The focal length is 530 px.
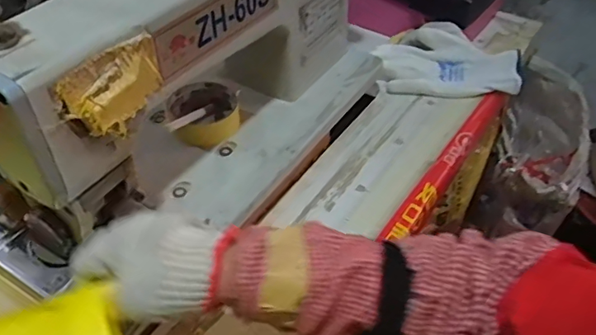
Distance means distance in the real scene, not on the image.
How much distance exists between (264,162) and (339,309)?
0.832ft

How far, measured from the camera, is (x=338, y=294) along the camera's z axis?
0.35 m

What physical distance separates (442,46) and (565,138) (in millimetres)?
361

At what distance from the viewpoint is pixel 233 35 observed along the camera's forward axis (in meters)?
0.50

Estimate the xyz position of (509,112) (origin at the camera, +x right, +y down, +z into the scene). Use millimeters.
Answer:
(391, -101, 975)

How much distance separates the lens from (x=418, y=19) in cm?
81.4

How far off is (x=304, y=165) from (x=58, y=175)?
31.3 cm

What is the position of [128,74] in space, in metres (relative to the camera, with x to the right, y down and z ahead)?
(-0.127, -0.070, 0.396)

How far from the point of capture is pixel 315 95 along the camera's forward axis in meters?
0.66

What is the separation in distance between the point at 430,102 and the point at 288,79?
225 mm

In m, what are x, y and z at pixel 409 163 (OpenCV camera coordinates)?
(0.140, -0.005, 0.663)

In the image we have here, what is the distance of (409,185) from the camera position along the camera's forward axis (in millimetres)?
642

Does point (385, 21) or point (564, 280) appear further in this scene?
point (385, 21)

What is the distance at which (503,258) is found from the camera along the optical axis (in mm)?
357

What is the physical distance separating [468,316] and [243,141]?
1.076 ft

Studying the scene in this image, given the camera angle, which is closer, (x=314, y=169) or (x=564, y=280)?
(x=564, y=280)

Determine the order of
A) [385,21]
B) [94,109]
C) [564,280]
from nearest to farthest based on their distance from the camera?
[564,280] < [94,109] < [385,21]

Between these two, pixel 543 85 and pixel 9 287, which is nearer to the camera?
pixel 9 287

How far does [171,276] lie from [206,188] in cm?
21.0

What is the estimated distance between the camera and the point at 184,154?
0.57m

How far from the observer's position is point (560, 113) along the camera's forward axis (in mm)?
918

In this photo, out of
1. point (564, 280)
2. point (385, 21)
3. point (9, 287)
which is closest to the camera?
point (564, 280)

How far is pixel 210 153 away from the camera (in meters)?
0.58
